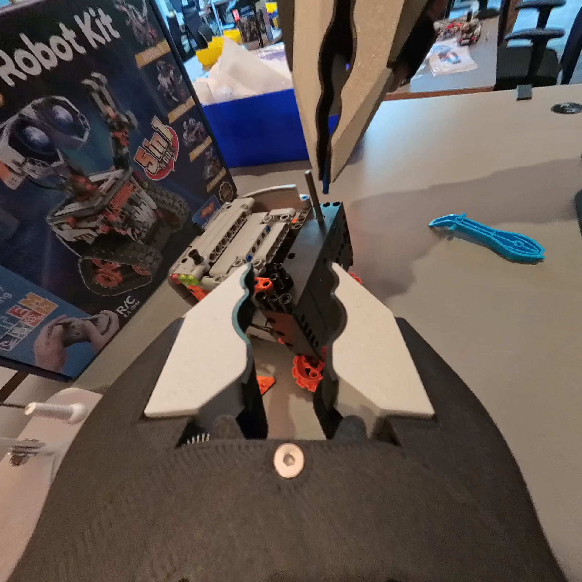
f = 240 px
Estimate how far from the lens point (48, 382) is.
26.2 cm
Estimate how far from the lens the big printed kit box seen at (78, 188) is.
21.5 cm
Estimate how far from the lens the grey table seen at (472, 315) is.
20.8 cm
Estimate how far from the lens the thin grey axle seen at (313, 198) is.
16.8 cm
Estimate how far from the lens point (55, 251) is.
21.3 cm
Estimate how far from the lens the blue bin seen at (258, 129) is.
37.7 cm
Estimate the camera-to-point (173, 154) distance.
28.1 cm
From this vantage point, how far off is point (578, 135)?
30.4 cm
